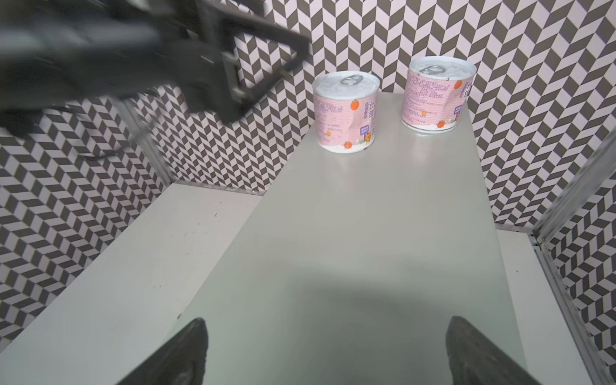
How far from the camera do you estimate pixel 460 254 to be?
6.36 inches

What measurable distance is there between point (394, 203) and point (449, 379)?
0.400 ft

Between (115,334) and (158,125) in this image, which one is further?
(158,125)

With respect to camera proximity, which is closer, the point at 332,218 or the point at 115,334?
the point at 332,218

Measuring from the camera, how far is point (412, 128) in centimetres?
27.9

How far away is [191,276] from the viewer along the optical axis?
1.966 feet

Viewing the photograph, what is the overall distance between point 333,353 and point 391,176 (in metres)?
0.157

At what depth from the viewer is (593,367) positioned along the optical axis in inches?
14.32

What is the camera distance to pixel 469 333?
7.3 cm

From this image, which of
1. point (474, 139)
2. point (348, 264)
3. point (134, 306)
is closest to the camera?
point (348, 264)

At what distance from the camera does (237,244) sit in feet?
0.654

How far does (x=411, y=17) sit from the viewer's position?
1.351 feet

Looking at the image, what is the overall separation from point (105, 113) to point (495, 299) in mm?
940

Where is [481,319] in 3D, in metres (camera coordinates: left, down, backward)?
(-0.102, 0.070, -0.130)

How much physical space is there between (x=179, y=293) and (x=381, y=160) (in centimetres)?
56.1

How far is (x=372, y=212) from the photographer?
0.201 meters

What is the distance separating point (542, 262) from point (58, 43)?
80.3 cm

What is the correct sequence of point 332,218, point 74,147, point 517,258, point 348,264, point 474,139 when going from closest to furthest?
point 348,264 < point 332,218 < point 474,139 < point 517,258 < point 74,147

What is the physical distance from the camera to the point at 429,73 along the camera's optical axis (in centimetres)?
25.2

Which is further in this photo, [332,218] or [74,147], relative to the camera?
[74,147]

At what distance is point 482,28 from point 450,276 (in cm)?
44.7

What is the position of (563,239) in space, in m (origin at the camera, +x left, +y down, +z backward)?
(-0.631, 0.106, -0.533)

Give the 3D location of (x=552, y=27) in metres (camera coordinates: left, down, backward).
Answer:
(-0.395, -0.253, -0.361)
